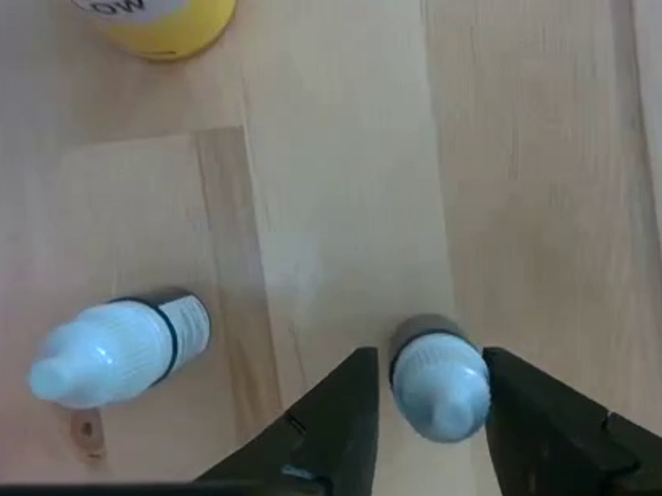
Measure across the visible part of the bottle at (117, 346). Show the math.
Actual span ≈ 1.7 cm
Edge pixels: (105, 305), (133, 397)
Apparent span = √((133 - 105)² + (397 - 305)²) = 96 px
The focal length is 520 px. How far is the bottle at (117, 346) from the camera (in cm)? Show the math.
Distance = focal length · actual span / apparent span = 520 · 1.7 / 96 = 9.2 cm
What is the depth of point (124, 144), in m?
0.121
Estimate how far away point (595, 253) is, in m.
0.126
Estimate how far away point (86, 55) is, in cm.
11.9
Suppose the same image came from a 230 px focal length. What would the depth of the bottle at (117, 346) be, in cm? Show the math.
Distance = focal length · actual span / apparent span = 230 · 1.7 / 96 = 4.1 cm
